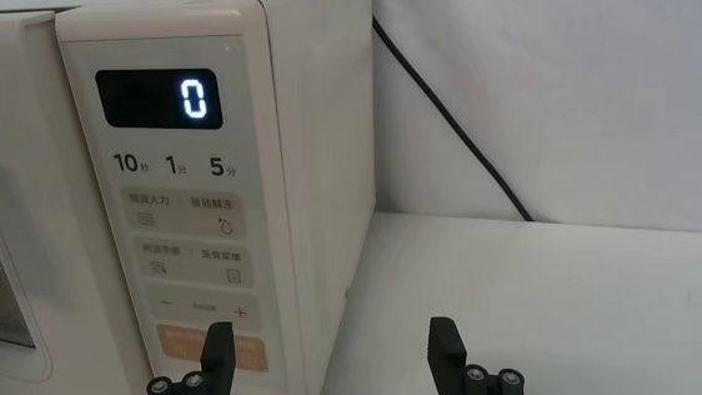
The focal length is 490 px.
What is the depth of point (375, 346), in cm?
35.6
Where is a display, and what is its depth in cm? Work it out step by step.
Pixel: (149, 99)
Edge pixels: (158, 70), (158, 128)
Apparent size = 128 − 70 = 58 px
True size ≈ 2.3 cm
Distance from the camera = focal length × true size / apparent size = 490 × 2.3 / 58 = 19.4 cm
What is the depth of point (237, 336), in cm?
23.6
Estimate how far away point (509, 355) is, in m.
0.339
